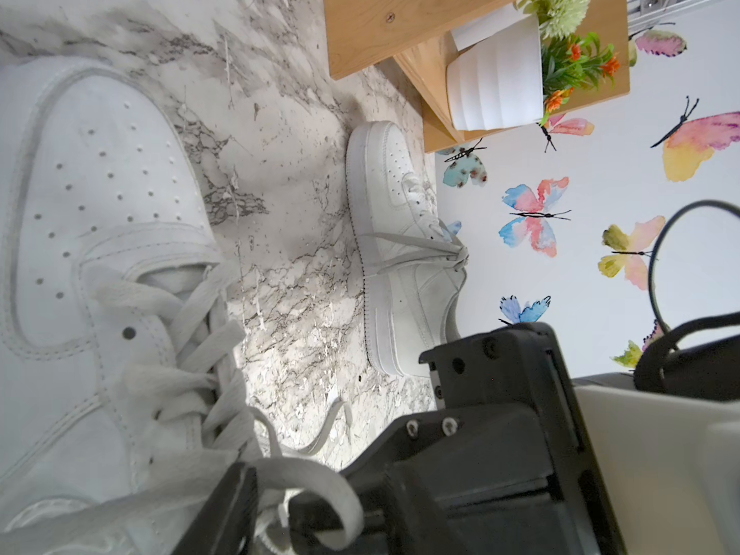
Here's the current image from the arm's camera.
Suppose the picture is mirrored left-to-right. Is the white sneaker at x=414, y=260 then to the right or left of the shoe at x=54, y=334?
Left
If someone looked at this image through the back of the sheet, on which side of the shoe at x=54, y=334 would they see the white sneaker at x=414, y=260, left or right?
Left
